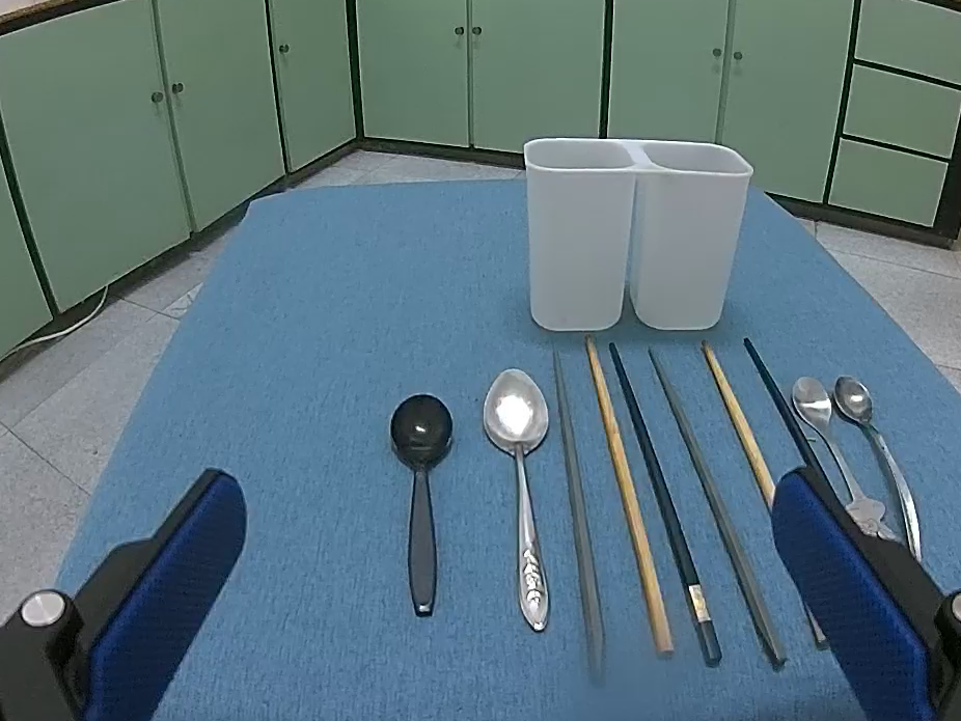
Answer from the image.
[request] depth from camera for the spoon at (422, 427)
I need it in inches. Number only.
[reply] 14.0
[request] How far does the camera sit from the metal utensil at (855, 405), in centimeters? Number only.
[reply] 37.3
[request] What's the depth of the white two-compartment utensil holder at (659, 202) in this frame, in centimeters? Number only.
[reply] 40.4
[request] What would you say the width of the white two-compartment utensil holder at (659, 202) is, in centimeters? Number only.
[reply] 14.1
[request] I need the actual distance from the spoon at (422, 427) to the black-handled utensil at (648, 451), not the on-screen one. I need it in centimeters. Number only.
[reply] 12.8
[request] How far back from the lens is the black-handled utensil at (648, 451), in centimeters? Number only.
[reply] 35.2
